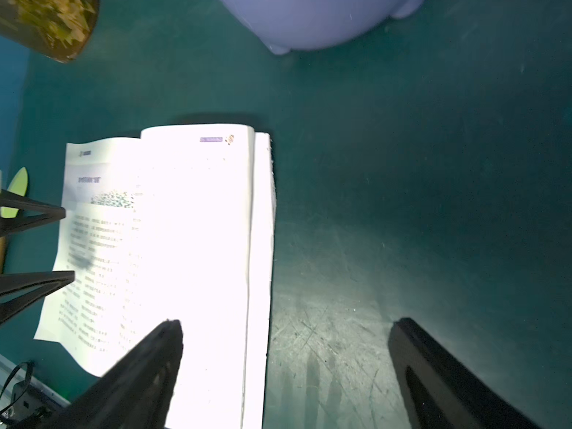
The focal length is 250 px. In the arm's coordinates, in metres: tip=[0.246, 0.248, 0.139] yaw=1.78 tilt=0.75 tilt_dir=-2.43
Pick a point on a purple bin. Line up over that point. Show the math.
Purple bin: pixel (296, 20)
Going straight down, the gripper lands at: (341, 291)
Error right in the picture ~ -0.012 m
Error up in the picture ~ 0.183 m
Picture right, in the arm's axes = (cos(yaw), sin(yaw)) = (cos(1.78), sin(1.78)) = (-0.208, 0.978)
Picture up, in the arm's axes = (-sin(yaw), cos(yaw)) = (-0.978, -0.208)
Move = error right * picture right + error up * picture up = -0.012 * (-0.208, 0.978) + 0.183 * (-0.978, -0.208) = (-0.176, -0.050) m
Target = tip + move = (0.246, 0.248) + (-0.176, -0.050) = (0.070, 0.198) m
Distance to move = sqrt((-0.176)**2 + (-0.050)**2) = 0.183 m
Lined up before moving (within 0.02 m)? 0.183 >= 0.02, so no
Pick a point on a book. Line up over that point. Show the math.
Book: pixel (165, 245)
Going straight down, the gripper lands at: (341, 291)
Error right in the picture ~ -0.190 m
Error up in the picture ~ 0.034 m
Picture right, in the arm's axes = (cos(yaw), sin(yaw)) = (cos(1.78), sin(1.78)) = (-0.208, 0.978)
Picture up, in the arm's axes = (-sin(yaw), cos(yaw)) = (-0.978, -0.208)
Move = error right * picture right + error up * picture up = -0.190 * (-0.208, 0.978) + 0.034 * (-0.978, -0.208) = (0.006, -0.193) m
Target = tip + move = (0.246, 0.248) + (0.006, -0.193) = (0.252, 0.055) m
Distance to move = sqrt(0.006**2 + (-0.193)**2) = 0.193 m
Lined up before moving (within 0.02 m)? 0.193 >= 0.02, so no
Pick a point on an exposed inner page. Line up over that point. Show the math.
Exposed inner page: pixel (84, 321)
Going straight down, the gripper lands at: (341, 291)
Error right in the picture ~ -0.321 m
Error up in the picture ~ -0.057 m
Picture right, in the arm's axes = (cos(yaw), sin(yaw)) = (cos(1.78), sin(1.78)) = (-0.208, 0.978)
Picture up, in the arm's axes = (-sin(yaw), cos(yaw)) = (-0.978, -0.208)
Move = error right * picture right + error up * picture up = -0.321 * (-0.208, 0.978) + (-0.057) * (-0.978, -0.208) = (0.123, -0.302) m
Target = tip + move = (0.246, 0.248) + (0.123, -0.302) = (0.369, -0.054) m
Distance to move = sqrt(0.123**2 + (-0.302)**2) = 0.326 m
Lined up before moving (within 0.02 m)? 0.326 >= 0.02, so no
